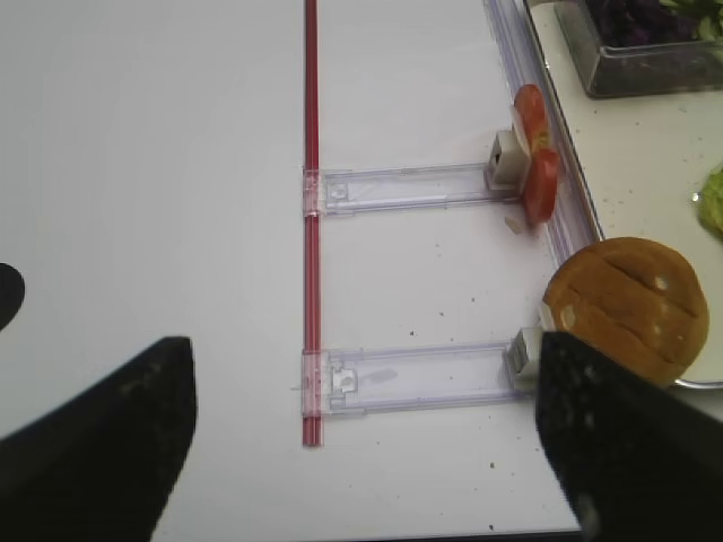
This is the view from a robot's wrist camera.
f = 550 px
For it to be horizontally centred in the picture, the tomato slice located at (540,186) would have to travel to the left.
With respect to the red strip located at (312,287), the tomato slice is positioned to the right in the frame.
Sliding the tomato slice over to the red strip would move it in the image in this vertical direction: down.
